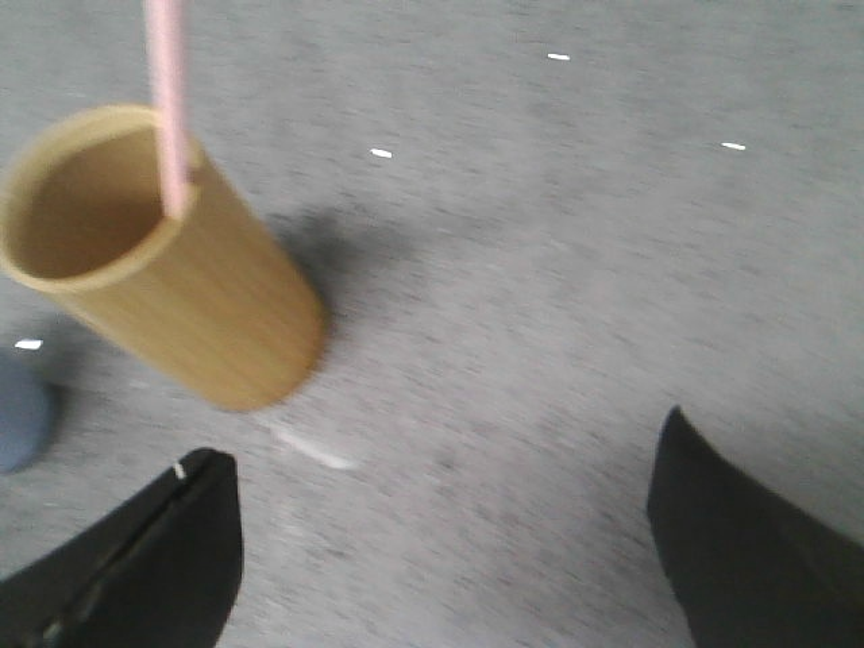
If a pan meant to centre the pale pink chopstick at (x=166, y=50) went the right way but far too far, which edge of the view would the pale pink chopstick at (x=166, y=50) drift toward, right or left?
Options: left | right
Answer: right
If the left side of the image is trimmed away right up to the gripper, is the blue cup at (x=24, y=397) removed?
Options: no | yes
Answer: yes
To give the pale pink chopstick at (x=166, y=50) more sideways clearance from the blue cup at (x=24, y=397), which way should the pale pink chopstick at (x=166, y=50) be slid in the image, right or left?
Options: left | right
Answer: right
